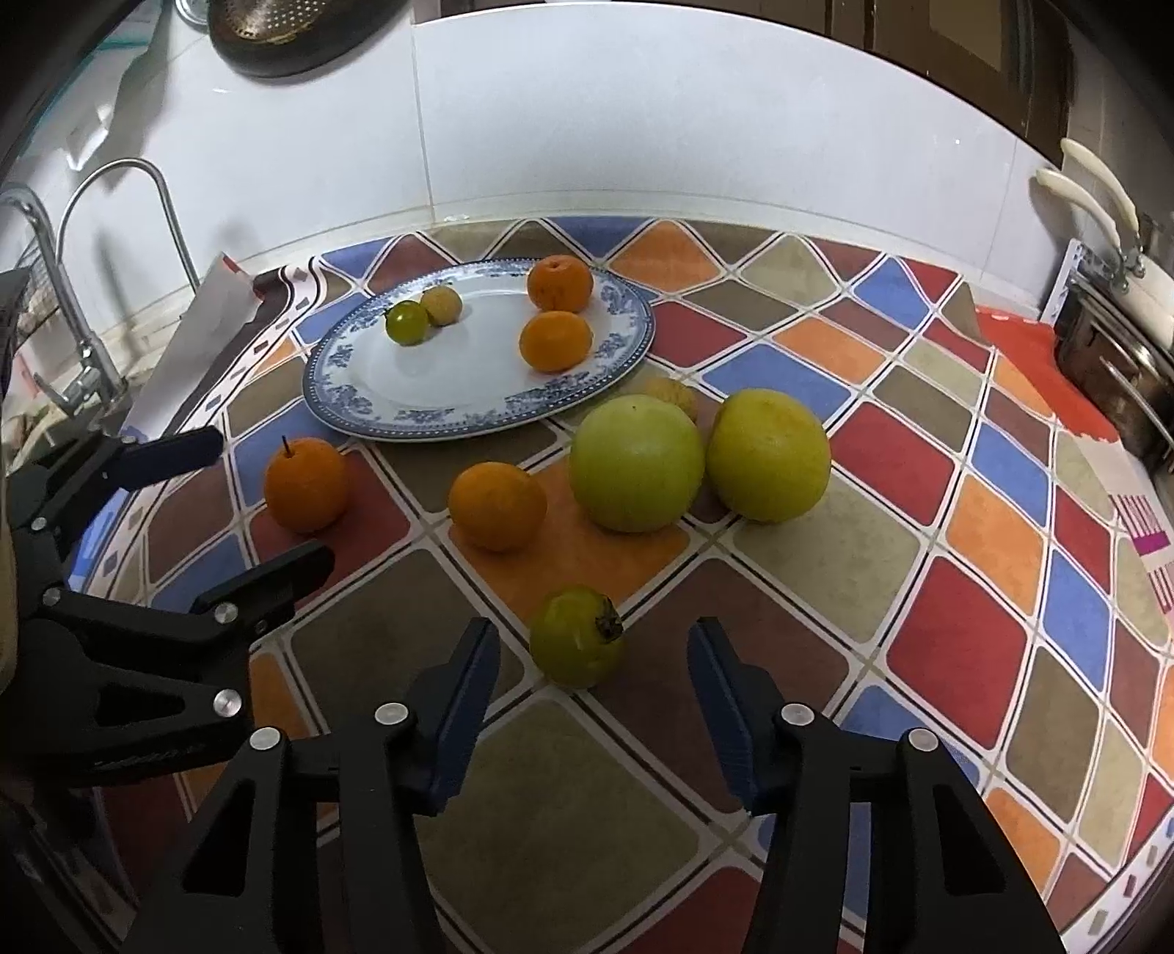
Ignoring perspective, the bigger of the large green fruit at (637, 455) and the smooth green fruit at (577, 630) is the large green fruit.
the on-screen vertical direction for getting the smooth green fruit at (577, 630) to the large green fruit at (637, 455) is up
